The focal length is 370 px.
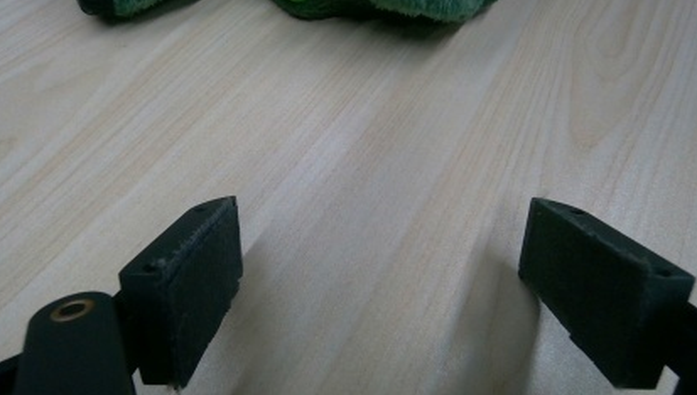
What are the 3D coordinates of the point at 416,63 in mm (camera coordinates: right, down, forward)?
(26, -52, 143)

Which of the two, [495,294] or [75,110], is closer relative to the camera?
[495,294]

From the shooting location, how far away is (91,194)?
0.380 feet

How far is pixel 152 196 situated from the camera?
0.379 ft

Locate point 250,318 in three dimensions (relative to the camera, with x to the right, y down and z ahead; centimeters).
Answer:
(-2.6, 3.2, 9.9)

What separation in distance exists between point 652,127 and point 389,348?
121mm

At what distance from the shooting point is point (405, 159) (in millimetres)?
122

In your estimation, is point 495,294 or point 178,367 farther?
point 495,294

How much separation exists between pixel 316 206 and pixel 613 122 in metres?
0.11

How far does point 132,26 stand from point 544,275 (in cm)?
17.7

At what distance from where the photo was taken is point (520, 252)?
0.351 feet

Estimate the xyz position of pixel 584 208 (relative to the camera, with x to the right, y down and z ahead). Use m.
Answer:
(0.074, 0.003, 0.114)

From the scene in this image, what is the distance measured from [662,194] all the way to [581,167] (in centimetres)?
2.5

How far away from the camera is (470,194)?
116 mm

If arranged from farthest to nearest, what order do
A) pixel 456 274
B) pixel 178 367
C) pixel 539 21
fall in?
pixel 539 21
pixel 456 274
pixel 178 367

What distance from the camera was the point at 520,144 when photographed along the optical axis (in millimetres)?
125

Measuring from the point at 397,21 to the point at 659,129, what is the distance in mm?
106

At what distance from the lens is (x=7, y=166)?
121mm

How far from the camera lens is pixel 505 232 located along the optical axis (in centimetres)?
11.0

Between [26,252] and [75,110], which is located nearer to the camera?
[26,252]

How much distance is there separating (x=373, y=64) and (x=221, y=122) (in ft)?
0.20

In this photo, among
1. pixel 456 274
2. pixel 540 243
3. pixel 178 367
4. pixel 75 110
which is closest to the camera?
pixel 178 367

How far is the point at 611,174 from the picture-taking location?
119 mm
